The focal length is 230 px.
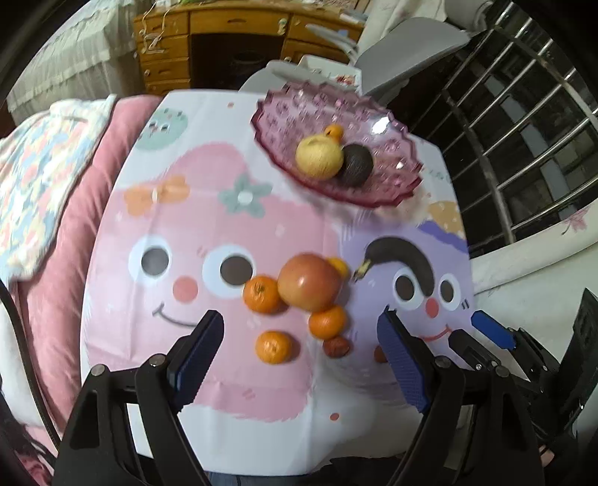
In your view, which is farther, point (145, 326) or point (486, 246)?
point (486, 246)

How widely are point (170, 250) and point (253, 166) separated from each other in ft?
0.559

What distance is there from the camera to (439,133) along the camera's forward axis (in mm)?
615

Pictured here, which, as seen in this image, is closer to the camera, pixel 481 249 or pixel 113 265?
pixel 113 265

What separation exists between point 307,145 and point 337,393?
1.075 feet

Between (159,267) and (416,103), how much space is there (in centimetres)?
106.0

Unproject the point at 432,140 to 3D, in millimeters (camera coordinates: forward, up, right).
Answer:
(657, 411, 490)

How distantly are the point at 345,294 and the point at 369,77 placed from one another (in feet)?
2.280

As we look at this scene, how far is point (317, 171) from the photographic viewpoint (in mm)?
290

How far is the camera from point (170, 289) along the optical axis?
9.85 inches

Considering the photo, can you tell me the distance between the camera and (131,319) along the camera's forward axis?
226mm

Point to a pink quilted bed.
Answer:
(75, 239)

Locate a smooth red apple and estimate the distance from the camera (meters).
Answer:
(309, 282), 0.221 meters

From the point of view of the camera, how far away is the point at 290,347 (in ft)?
0.783

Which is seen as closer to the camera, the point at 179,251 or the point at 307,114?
the point at 179,251

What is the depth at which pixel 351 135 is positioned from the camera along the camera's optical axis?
14.94 inches

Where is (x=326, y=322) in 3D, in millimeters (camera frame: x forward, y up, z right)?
(240, -74, 31)

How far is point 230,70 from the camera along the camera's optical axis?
1.127 m

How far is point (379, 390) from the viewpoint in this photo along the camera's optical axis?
0.264 meters
